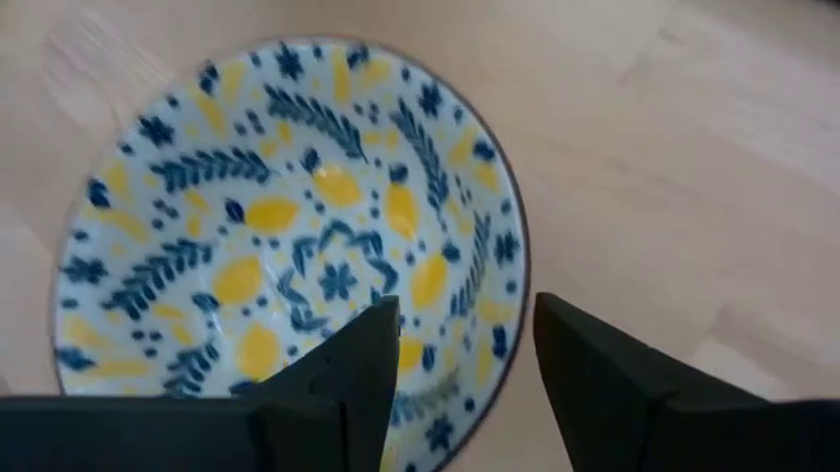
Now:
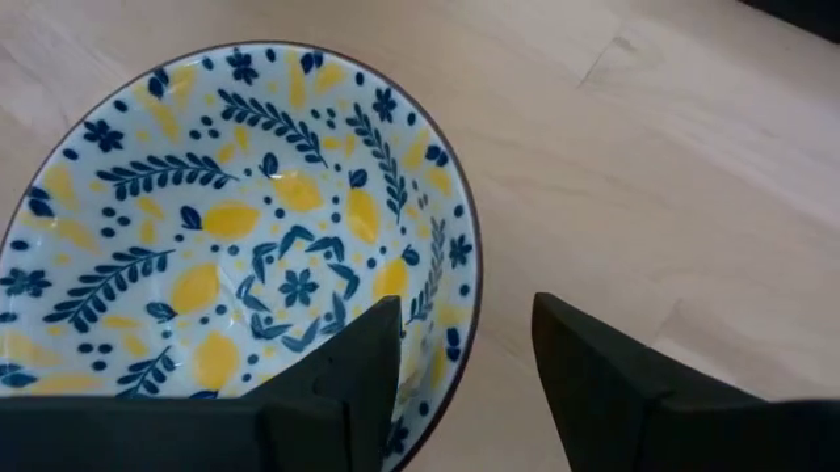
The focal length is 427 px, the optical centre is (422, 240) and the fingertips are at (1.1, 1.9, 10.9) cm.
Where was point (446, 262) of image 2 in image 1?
[491, 259]
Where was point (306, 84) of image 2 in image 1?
[351, 80]
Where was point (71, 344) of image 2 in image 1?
[125, 331]
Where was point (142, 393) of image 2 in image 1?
[189, 381]
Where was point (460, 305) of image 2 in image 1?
[505, 302]
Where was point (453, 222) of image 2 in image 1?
[499, 218]
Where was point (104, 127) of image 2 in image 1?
[157, 123]
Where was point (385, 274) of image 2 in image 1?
[424, 270]
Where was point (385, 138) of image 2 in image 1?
[428, 133]
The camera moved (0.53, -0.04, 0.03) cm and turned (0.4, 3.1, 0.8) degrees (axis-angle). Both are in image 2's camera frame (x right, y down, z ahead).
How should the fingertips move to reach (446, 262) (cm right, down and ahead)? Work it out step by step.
Match in image 1: (491, 259)
Lens distortion: small
Corrected for the turn = (491, 259) rotated by (-0.4, -3.1, -0.8) degrees = (468, 261)
Disparity in x = 468 - 446 = 22 px
Pixels from centre = 468 - 422 = 46 px
Depth = (focal length · move right - pixels from centre · move ahead) / disparity = (427 · 0.53 - 46 · 0.03) / 22 = (226.31 - 1.38) / 22 = 224.93 / 22 = 10.2 cm
Right of the camera = (x - centre x) · depth / focal length = (446 - 422) · 10.2 / 427 = 0.6 cm
Down from the camera = (y - centre y) · depth / focal length = (262 - 240) · 10.2 / 427 = 0.5 cm
Offset = (right, down, depth) - fingertips = (0.6, 0.5, 10.2) - (1.1, 1.9, 10.9) = (-0.5, -1.4, -0.7) cm
Between the fingers? maybe
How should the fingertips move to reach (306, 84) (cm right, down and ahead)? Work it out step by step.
Match in image 1: (351, 80)
Lens distortion: small
Corrected for the turn = (351, 80) rotated by (-0.4, -3.1, -0.8) degrees = (325, 83)
Disparity in x = 325 - 306 = 19 px
Pixels from centre = 325 - 422 = -97 px
Depth = (focal length · move right - pixels from centre · move ahead) / disparity = (427 · 0.53 - (-97) · 0.03) / 19 = (226.31 - (-2.91)) / 19 = 229.22 / 19 = 12.1 cm
Right of the camera = (x - centre x) · depth / focal length = (306 - 422) · 12.1 / 427 = -3.3 cm
Down from the camera = (y - centre y) · depth / focal length = (84 - 240) · 12.1 / 427 = -4.4 cm
Offset = (right, down, depth) - fingertips = (-3.3, -4.4, 12.1) - (1.1, 1.9, 10.9) = (-4.4, -6.3, 1.2) cm
Between the fingers? no
